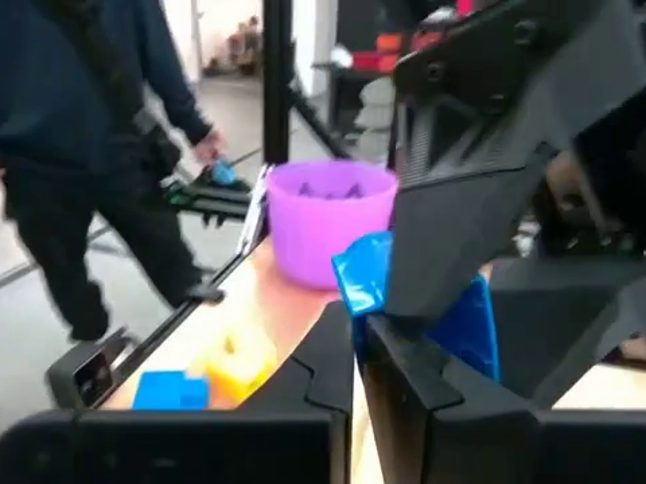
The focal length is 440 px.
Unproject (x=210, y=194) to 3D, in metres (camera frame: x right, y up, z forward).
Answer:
(-0.208, 0.088, 0.800)

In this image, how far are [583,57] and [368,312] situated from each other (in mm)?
72

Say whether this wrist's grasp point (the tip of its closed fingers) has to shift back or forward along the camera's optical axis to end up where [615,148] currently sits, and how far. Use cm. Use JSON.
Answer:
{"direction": "forward", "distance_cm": 1.9}

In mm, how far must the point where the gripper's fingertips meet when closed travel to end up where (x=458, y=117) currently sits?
58

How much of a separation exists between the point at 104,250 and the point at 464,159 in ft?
8.442

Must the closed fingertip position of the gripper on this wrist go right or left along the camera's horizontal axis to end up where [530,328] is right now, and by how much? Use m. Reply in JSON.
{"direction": "right", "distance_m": 0.048}

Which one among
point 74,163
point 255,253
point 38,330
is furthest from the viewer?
point 38,330

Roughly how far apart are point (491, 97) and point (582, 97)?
1.9 centimetres

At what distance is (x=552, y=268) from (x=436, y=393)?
8.8 cm

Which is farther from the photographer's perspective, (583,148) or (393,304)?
(583,148)

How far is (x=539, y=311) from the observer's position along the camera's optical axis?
120 mm

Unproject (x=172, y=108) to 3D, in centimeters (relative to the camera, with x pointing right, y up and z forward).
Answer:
(-34.7, 30.9, 99.4)

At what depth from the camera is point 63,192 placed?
0.965 metres

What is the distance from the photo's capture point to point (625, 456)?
0.115ft

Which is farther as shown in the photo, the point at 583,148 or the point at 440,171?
the point at 583,148

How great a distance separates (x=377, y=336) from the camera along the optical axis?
0.274ft

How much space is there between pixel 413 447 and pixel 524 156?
6.4 centimetres

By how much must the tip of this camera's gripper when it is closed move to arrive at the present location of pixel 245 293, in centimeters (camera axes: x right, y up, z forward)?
(-10.7, -4.7, 44.4)

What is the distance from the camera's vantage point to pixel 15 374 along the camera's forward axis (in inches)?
58.85

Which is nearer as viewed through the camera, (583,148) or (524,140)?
(524,140)

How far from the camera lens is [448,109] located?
116 mm

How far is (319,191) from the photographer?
66.1 cm

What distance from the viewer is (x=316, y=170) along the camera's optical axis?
2.127 ft

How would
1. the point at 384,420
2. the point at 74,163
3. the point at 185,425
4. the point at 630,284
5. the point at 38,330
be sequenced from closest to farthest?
1. the point at 185,425
2. the point at 384,420
3. the point at 630,284
4. the point at 74,163
5. the point at 38,330

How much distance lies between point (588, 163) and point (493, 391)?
96 millimetres

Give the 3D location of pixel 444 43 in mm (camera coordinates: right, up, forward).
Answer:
(31, 50, 111)

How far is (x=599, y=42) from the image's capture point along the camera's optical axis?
0.094 metres
